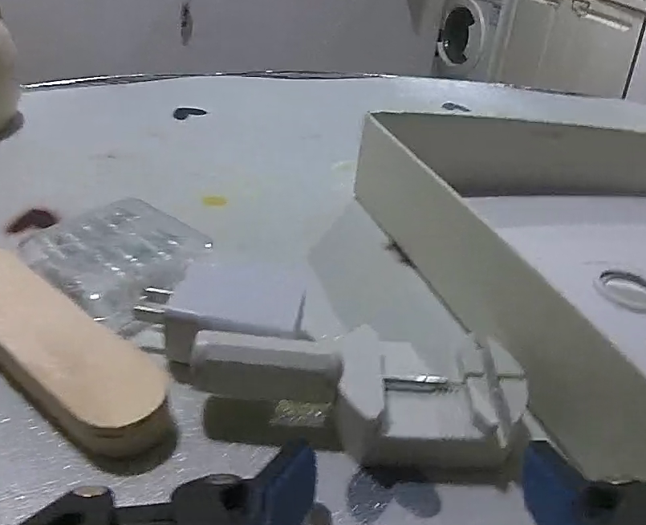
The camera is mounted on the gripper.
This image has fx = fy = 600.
Input: Please identify which of the bench at pixel (262, 178) and the white box at pixel (470, 242) is nearest the camera.
Output: white box
Input: How far is point (173, 119) from me, looking through this camera, in mm?
Output: 463
Input: State how much farther from the camera point (626, 41) is than point (495, 86). (Unit: mm)
Output: 1379
Input: From this vantage point, how far off is point (323, 519), in mm?
Output: 166
Input: Tell me the distance between the camera and point (352, 464). (Unit: mm)
Output: 186
